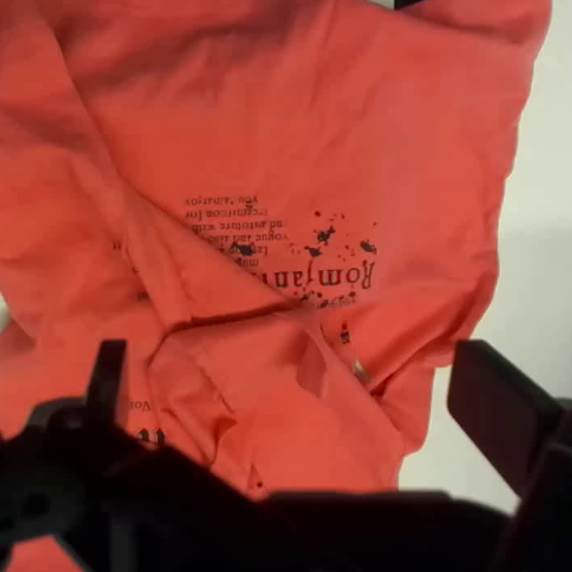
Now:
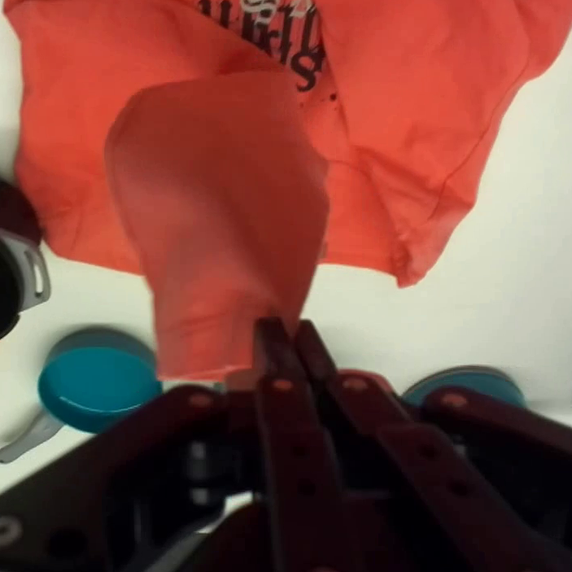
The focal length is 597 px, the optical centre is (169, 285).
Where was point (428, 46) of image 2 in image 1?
[321, 440]
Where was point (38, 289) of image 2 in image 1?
out of view
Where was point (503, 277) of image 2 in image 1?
out of view
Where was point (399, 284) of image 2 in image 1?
out of view
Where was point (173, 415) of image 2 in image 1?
on the gripper
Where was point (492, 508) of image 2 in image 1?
on the gripper
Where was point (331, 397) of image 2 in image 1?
on the gripper
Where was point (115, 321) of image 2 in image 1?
out of view
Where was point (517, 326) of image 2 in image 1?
out of view
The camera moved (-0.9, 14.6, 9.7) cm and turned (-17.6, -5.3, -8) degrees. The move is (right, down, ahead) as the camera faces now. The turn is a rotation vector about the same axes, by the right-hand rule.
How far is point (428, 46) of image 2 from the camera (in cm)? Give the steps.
In image 1: (321, 440)
Lens distortion: small
Without the rotation = (321, 440) rotated by (17.6, 5.3, 8) degrees = (364, 278)
Shift in y = 278 - 46 = 232 px
Pixels from centre = 278 - 285 = -7 px
Depth = (focal length × move down - pixels from centre × move ahead) / shift = (597 × 14.6 - (-7) × 9.7) / 232 = (8716.2 - (-67.9)) / 232 = 8784.1 / 232 = 37.9 cm
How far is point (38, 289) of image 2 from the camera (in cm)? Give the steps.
In image 1: out of view, so can't triangulate
Depth ≈ 42.3 cm
